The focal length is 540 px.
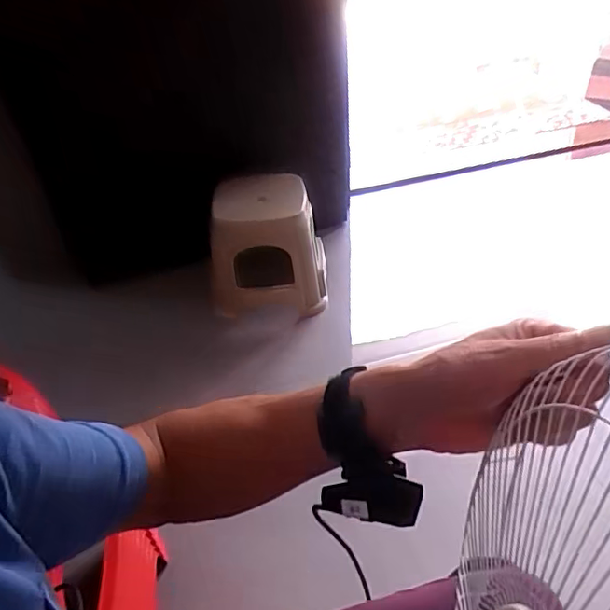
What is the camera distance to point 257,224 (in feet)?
4.563

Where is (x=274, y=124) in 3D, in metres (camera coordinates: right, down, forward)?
(-0.084, -0.502, 1.516)

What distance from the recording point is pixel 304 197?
1.472 meters

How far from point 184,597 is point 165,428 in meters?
0.759

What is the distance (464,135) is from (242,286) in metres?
1.293

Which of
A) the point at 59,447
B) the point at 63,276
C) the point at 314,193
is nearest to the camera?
the point at 59,447

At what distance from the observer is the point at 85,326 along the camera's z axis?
6.363 ft

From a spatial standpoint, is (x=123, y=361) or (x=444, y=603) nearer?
(x=444, y=603)

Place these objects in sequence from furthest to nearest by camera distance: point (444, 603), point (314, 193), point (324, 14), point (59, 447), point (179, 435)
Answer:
1. point (314, 193)
2. point (324, 14)
3. point (444, 603)
4. point (179, 435)
5. point (59, 447)

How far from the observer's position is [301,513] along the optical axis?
1055mm

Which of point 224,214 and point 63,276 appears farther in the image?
point 63,276

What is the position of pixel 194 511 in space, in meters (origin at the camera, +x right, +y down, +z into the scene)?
(-0.090, 0.169, 0.445)

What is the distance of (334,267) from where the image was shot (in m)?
1.951

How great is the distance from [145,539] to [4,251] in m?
1.412

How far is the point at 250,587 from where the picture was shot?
1.032 meters

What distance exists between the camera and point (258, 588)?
3.376 feet

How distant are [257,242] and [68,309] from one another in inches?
35.49

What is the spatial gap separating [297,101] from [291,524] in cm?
99.8

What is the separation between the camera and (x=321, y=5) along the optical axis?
972 mm

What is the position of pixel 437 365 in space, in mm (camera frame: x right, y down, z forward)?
(82, 37, 337)

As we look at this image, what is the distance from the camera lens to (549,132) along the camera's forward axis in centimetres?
222.1

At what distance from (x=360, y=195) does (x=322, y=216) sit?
24.8 centimetres

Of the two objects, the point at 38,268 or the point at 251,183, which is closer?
the point at 251,183
